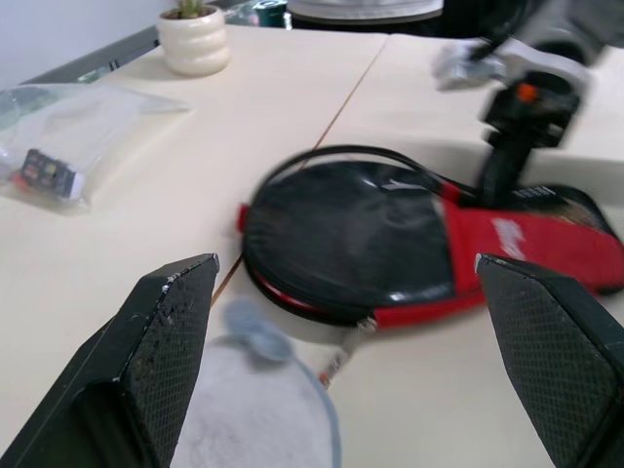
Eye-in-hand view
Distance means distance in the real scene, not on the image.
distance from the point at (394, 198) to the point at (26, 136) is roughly 35.9 cm
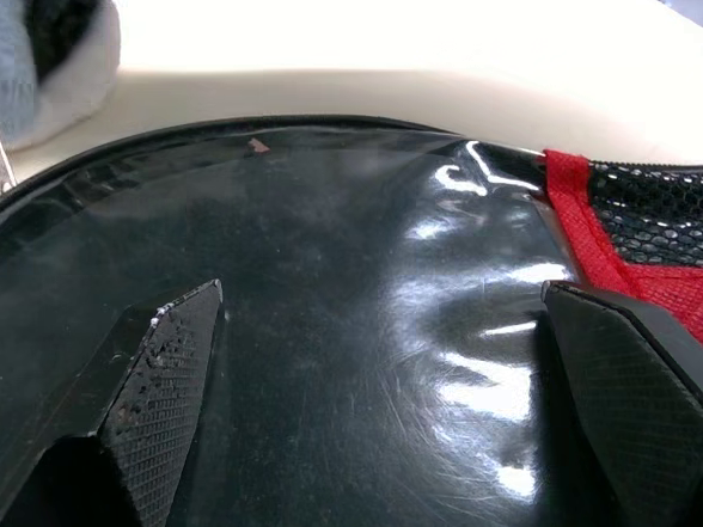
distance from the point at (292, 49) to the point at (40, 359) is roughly 17.6 cm
